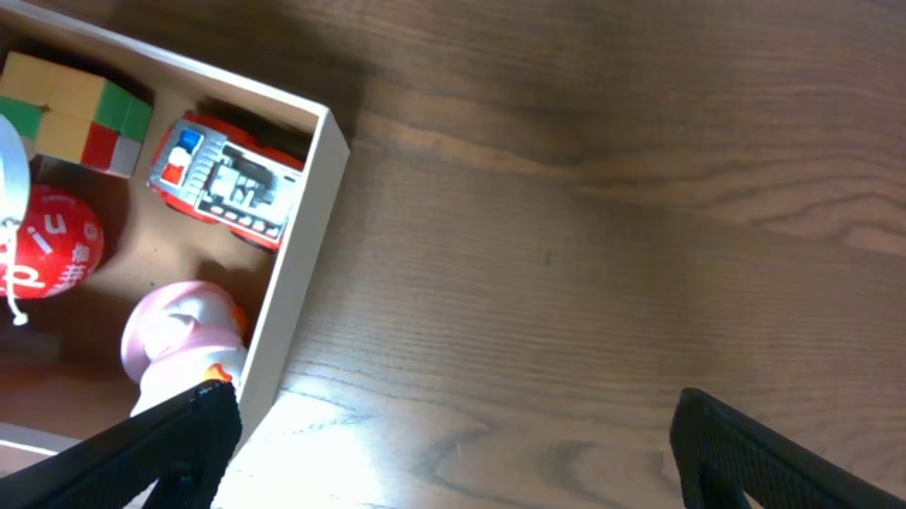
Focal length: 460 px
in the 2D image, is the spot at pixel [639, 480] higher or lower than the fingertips lower
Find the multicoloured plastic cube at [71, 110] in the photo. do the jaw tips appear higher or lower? lower
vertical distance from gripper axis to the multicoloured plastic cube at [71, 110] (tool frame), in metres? up by 0.039 m
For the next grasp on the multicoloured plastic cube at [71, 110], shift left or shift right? left
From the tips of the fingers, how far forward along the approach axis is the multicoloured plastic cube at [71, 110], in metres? roughly 0.180 m
